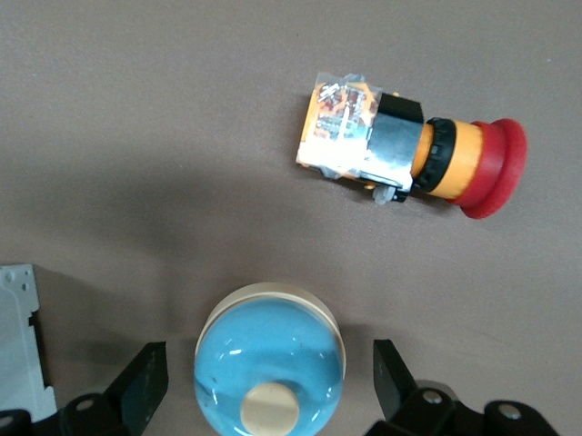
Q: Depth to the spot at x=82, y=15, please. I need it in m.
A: 0.139 meters
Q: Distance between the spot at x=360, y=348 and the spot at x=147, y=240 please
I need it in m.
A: 0.106 meters
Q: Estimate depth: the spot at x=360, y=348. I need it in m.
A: 0.160 meters
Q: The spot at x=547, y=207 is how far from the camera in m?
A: 0.155 meters
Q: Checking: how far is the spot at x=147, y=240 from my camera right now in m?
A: 0.150 meters
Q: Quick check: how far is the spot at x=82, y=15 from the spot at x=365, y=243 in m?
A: 0.148 meters
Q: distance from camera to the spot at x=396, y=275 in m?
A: 0.156 meters
